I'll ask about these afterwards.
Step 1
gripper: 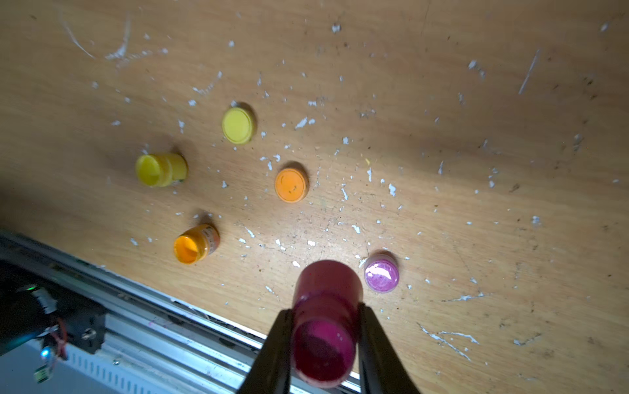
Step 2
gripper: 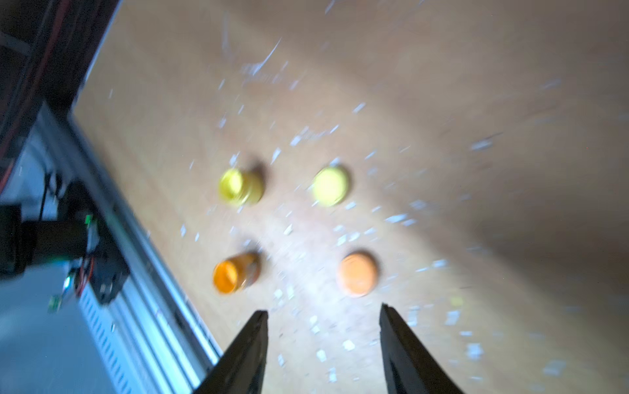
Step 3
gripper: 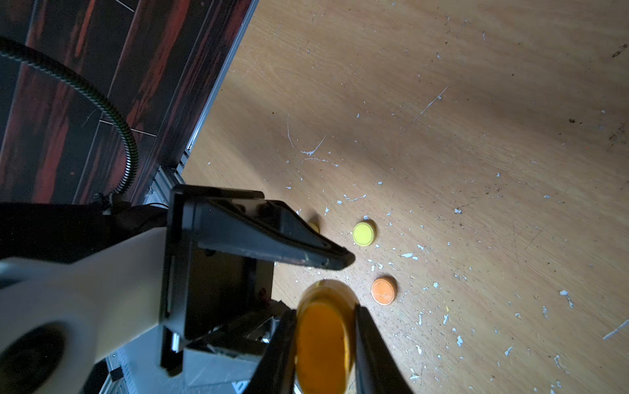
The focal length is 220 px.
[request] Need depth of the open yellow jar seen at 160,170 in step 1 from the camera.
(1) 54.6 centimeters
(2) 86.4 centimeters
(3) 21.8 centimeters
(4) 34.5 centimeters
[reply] 3
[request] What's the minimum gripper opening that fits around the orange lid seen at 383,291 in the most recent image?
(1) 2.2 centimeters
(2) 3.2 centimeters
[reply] 2
